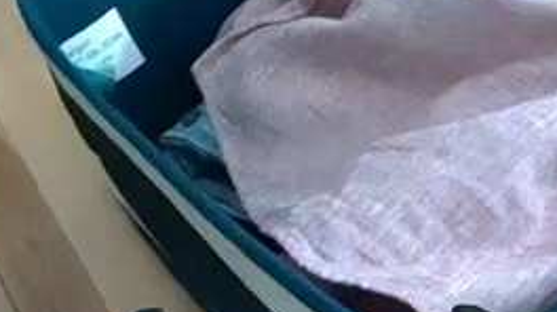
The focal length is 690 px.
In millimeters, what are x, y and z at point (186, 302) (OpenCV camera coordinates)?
(-49, 78, 356)

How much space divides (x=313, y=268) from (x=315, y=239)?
0.013m

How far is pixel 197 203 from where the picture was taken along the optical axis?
237 millimetres

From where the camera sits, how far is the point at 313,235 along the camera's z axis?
0.818ft

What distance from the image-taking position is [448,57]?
0.303 m

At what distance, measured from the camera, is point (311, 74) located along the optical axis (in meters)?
0.336

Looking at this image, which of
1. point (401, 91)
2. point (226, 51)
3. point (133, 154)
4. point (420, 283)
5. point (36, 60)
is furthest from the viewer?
point (36, 60)

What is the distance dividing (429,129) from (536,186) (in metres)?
0.046

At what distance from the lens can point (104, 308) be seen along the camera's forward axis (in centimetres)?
35.5

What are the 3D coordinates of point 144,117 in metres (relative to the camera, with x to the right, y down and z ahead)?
(-0.079, -0.022, 0.403)

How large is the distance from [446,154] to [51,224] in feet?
0.796

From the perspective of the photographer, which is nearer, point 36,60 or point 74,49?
point 74,49

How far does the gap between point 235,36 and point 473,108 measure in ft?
0.460

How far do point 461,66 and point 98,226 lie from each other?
0.222 m

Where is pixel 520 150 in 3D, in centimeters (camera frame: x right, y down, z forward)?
(9.0, -0.1, 26.1)

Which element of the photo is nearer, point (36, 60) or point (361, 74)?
point (361, 74)

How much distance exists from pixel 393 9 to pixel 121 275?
0.198 metres

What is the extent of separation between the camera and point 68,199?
414 millimetres

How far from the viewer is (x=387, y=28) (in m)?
0.307

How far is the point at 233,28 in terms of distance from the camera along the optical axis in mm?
388

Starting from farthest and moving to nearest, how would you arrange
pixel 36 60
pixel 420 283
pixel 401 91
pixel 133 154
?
1. pixel 36 60
2. pixel 401 91
3. pixel 133 154
4. pixel 420 283

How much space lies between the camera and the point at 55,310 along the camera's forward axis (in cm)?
35.3
